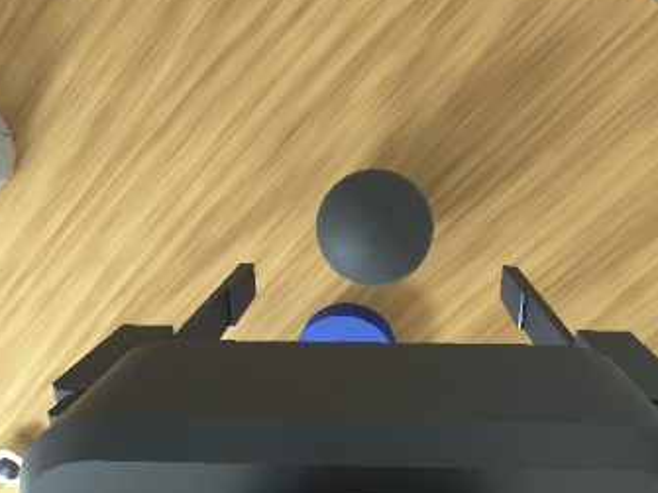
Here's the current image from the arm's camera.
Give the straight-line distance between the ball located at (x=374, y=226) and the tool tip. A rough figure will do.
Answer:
0.05 m
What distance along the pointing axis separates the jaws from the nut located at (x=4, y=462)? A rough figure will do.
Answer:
0.11 m
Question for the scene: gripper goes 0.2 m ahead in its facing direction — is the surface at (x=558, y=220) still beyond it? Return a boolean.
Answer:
False
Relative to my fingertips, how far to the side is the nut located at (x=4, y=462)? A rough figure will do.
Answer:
0.30 m to the left
